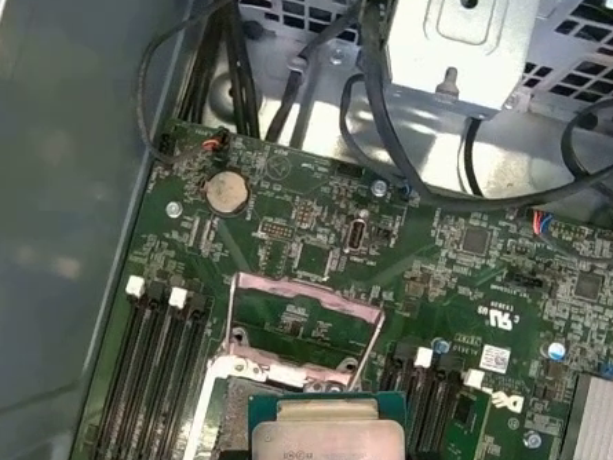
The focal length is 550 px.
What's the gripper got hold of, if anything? It looks to be holding the green-edged CPU with the metal lid at the bottom of the view.
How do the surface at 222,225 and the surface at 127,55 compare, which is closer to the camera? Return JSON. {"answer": "surface at 127,55"}
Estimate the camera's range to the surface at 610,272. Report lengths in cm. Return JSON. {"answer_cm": 26.5}
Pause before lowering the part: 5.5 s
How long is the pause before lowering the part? 5.5 seconds
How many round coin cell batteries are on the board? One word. One
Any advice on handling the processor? Hold it by its edges and keep off the contacts underneath.
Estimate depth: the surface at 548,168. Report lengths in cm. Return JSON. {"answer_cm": 28.4}
